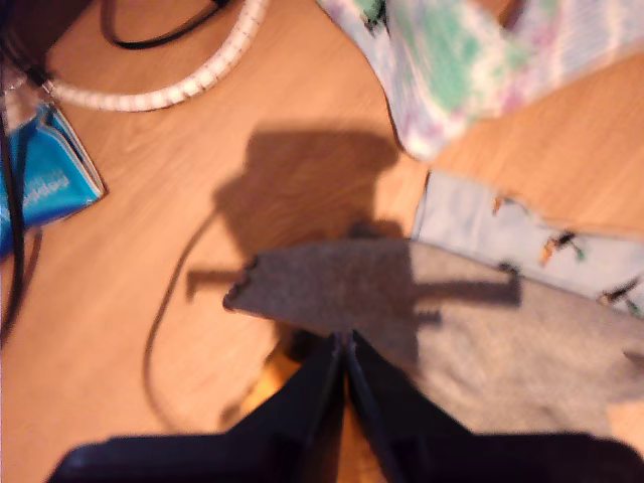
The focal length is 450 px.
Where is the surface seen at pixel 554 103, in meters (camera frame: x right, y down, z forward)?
(0.136, -0.087, 0.275)

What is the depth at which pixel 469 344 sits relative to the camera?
24.3 centimetres

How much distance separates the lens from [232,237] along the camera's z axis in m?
0.287

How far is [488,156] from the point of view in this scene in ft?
0.904

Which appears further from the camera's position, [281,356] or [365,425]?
[281,356]

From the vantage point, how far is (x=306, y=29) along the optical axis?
306 mm

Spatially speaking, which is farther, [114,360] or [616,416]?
[114,360]

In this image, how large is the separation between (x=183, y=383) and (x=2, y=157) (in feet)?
0.597

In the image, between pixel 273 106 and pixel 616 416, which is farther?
pixel 273 106

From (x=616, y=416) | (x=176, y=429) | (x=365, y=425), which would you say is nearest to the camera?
(x=365, y=425)

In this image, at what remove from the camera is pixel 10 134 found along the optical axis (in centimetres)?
29.1

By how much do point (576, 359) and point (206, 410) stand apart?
8.17 inches

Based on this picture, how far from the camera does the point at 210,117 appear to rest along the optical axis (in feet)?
0.998

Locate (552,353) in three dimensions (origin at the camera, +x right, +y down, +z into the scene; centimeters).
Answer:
(11.8, 5.6, 24.2)

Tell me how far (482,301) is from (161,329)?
0.628 feet

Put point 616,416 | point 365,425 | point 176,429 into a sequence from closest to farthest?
1. point 365,425
2. point 616,416
3. point 176,429

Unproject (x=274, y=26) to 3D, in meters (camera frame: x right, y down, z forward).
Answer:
(-0.037, -0.149, 0.310)

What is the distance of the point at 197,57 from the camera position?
0.312 metres

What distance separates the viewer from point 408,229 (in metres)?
0.273

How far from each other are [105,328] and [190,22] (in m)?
0.213

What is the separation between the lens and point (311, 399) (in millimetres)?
92

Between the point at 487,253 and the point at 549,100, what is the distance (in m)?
0.105

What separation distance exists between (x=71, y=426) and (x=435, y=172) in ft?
0.877
